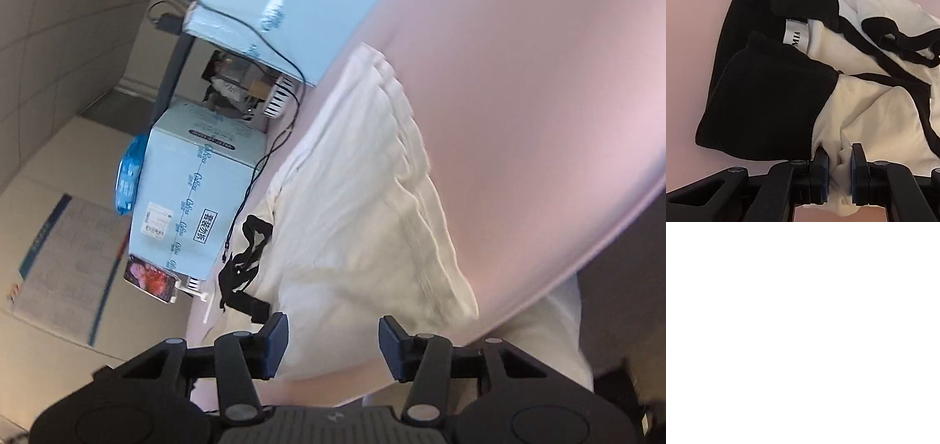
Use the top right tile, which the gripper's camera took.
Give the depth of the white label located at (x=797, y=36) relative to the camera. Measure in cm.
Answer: 21.3 cm
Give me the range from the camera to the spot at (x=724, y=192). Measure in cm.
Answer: 8.5 cm
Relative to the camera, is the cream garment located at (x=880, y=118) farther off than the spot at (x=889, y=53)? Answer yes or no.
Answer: no
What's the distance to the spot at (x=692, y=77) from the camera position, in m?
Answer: 0.184 m
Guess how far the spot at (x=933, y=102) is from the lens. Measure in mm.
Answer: 266 mm
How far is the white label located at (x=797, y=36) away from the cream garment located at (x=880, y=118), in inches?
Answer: 3.5 in
